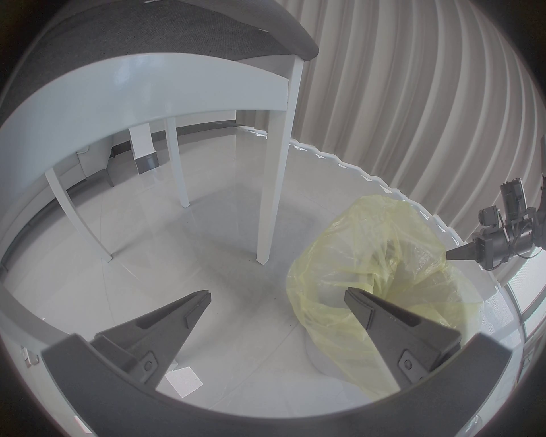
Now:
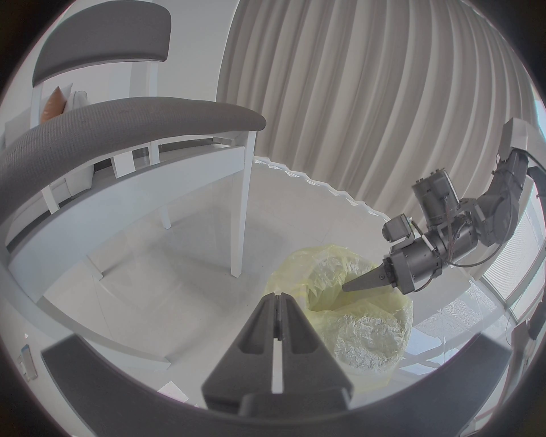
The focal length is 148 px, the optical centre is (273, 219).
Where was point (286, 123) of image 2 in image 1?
[315, 102]
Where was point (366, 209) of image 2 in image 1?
[401, 197]
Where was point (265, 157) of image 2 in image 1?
[292, 138]
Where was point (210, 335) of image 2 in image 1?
[228, 332]
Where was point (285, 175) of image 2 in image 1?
[314, 157]
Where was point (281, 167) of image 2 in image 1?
[310, 148]
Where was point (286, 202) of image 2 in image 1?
[318, 183]
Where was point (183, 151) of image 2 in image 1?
[206, 133]
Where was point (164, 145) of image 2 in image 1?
[185, 127]
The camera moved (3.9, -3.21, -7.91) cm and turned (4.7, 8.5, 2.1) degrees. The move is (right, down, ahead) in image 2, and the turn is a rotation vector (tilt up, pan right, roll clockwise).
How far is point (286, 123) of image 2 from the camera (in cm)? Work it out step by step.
In image 1: (315, 102)
Lens distortion: too large to triangulate
Depth ~ 122.9 cm
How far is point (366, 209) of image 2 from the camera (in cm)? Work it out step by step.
In image 1: (401, 197)
Lens distortion: too large to triangulate
Depth ~ 112.4 cm
